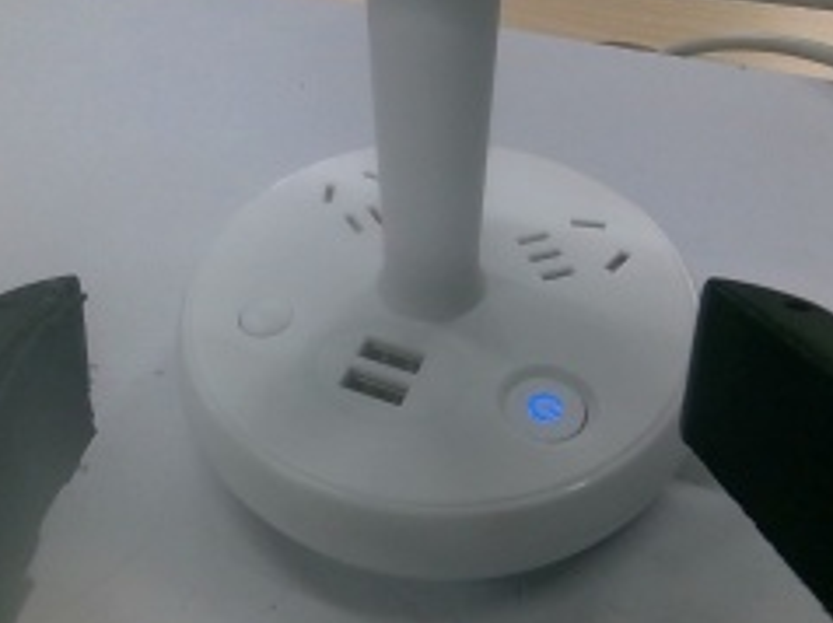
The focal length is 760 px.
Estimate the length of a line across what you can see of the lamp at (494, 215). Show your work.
True size ≈ 10.0 cm
Opposite edges: (236, 215), (645, 215)
Size in pixels = 645 − 236 = 409 px
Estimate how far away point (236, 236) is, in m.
0.190
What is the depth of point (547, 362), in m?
0.151
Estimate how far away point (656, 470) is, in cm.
14.1
